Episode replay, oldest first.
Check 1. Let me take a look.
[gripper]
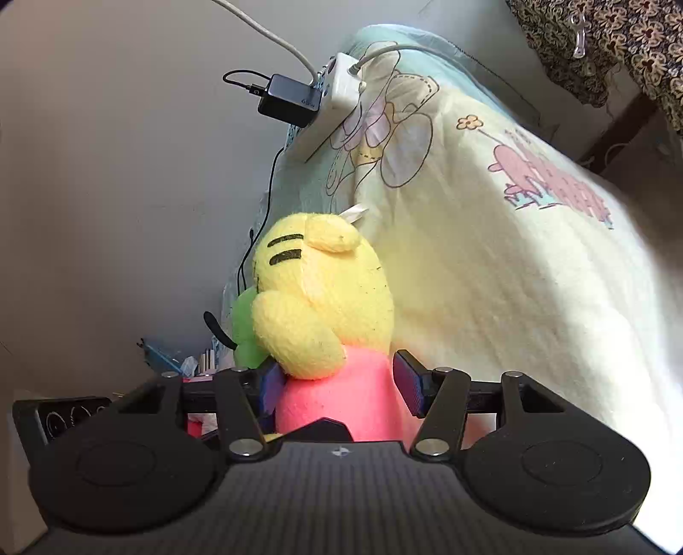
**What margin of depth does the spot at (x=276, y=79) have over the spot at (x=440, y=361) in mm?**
Roughly 150 millimetres farther from the camera.

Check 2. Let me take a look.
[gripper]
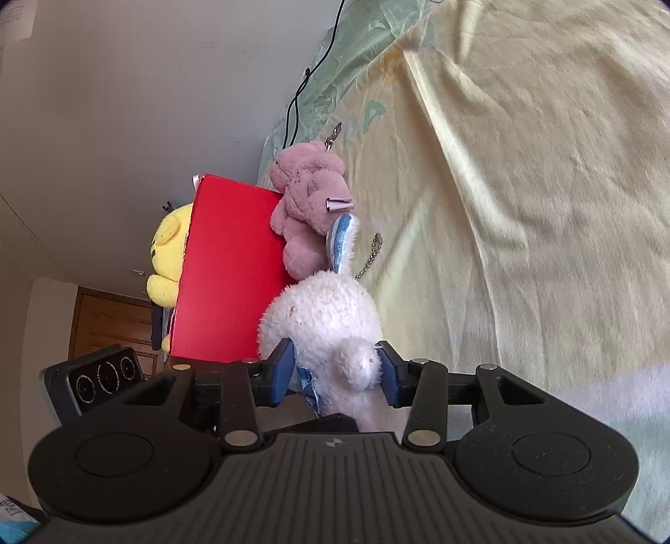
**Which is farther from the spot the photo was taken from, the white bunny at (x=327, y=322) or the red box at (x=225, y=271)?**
The red box is more distant.

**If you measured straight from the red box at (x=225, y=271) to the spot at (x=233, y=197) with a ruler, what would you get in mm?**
Approximately 80 millimetres.

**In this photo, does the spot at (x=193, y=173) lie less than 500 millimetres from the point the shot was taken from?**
no

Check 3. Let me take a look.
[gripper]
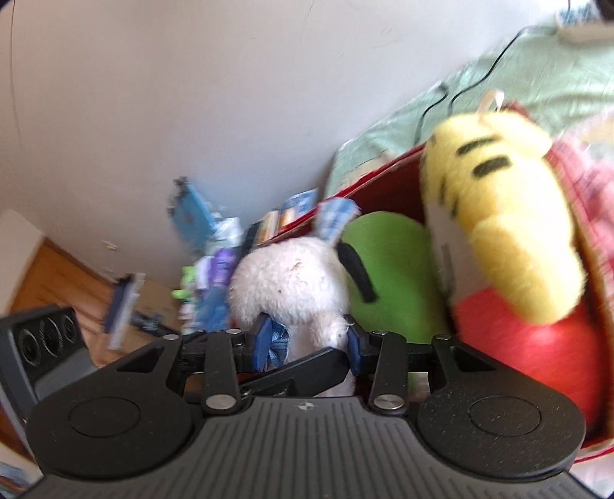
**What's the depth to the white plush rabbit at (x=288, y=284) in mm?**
Looks like 129 millimetres.

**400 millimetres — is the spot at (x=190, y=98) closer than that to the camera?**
no

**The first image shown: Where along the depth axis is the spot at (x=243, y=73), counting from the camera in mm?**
Somewhere near 418 millimetres.

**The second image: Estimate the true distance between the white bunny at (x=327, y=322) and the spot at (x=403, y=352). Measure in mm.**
61 millimetres or so.

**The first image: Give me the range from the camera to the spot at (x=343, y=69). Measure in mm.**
It's roughly 307 millimetres from the lens.

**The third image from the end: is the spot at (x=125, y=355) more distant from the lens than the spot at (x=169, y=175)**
yes

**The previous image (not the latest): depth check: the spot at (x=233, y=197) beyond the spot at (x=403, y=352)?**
yes

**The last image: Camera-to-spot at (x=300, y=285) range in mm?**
Estimated at 129 millimetres.

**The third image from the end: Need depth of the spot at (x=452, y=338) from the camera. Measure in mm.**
It's about 150 millimetres away.

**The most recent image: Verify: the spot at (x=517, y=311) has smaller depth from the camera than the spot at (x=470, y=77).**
yes

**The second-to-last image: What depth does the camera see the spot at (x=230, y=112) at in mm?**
Around 646 millimetres.

